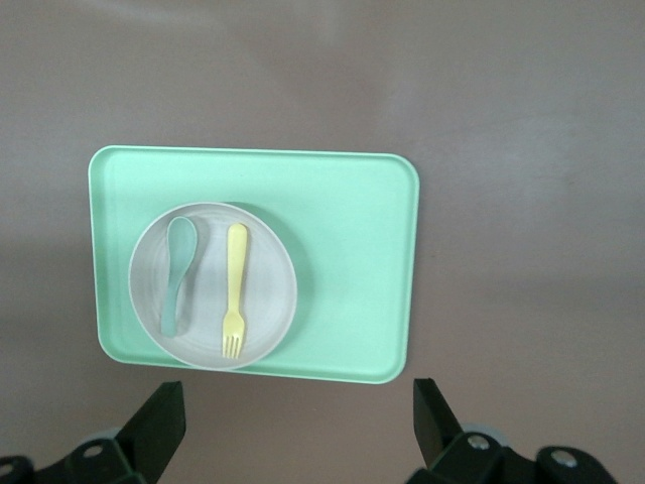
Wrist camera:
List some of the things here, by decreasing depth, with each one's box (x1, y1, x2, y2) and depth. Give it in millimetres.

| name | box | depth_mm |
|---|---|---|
| yellow fork | [223, 223, 248, 359] | 464 |
| white plate | [129, 203, 297, 370] | 460 |
| mint green tray | [89, 146, 419, 383] | 442 |
| teal spoon | [161, 217, 198, 338] | 442 |

